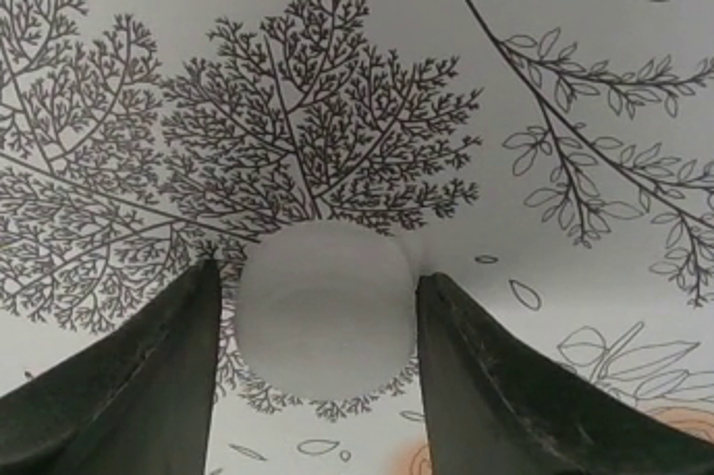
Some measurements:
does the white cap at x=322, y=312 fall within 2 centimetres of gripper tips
yes

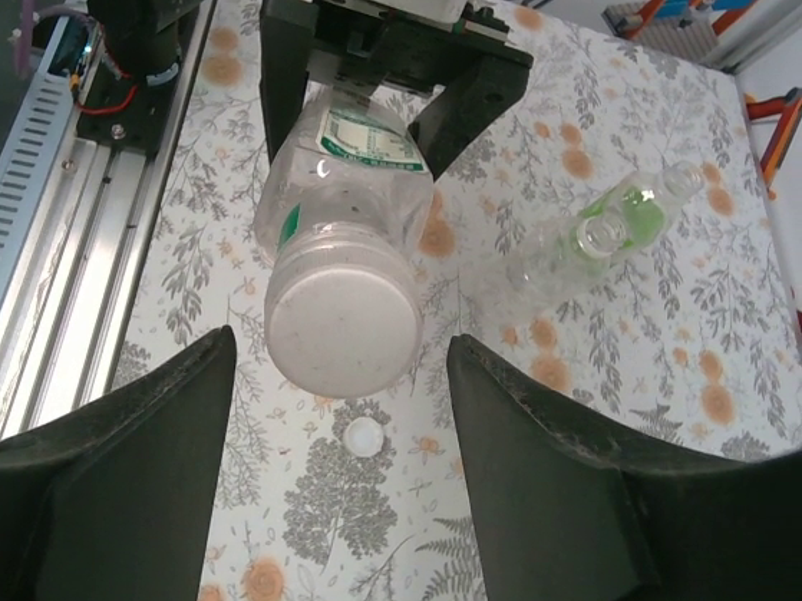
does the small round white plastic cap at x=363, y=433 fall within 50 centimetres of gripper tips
yes

